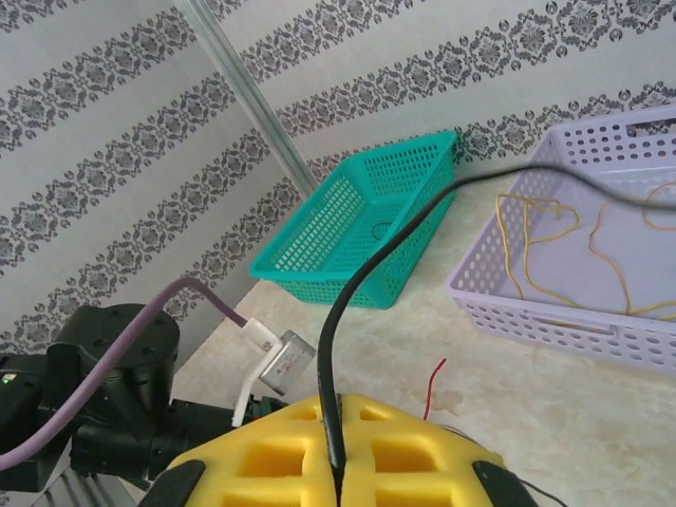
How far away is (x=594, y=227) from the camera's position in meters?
0.513

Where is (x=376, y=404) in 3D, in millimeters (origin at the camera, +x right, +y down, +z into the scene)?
(8, 30, 85)

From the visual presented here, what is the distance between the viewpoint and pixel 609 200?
533 mm

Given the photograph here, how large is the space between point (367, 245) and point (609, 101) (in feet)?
1.361

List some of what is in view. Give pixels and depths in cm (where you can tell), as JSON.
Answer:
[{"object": "purple basket", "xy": [549, 318], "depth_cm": 36.6}, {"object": "black cable", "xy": [330, 360]}]

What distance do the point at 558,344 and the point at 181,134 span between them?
748 mm

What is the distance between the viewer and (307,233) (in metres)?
0.762

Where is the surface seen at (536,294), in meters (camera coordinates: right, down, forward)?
(0.230, 0.042, 0.482)

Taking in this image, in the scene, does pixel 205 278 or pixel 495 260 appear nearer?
pixel 495 260

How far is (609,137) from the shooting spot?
0.545 metres

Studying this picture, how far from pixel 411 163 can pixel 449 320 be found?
35.4cm

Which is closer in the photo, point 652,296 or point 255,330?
point 255,330

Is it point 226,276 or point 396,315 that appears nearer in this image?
point 396,315

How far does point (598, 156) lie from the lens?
569mm

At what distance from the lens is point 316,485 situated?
0.058m

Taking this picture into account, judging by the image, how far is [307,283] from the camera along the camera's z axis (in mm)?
612

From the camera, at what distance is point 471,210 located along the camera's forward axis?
67.7 cm

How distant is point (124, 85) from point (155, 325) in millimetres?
656
